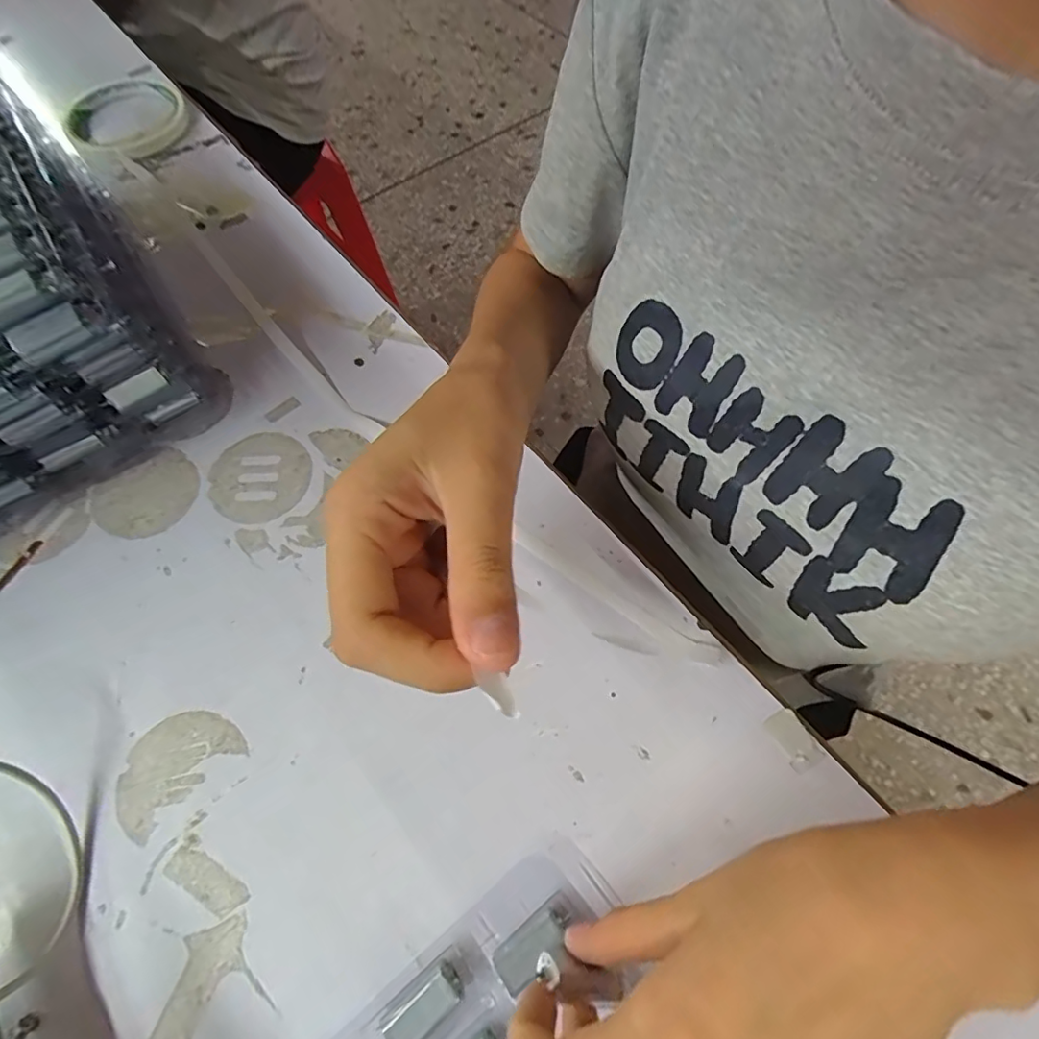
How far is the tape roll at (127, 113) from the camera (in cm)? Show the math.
Opposite edges: (69, 138), (186, 103)
Physical span ~ 9.5 cm
Span in pixels = sqrt((186 - 69)**2 + (138 - 103)**2) = 122 px
Focal length ~ 550 px
Depth = focal length * physical span / span in pixels = 550 * 9.5 / 122 = 42.8 cm
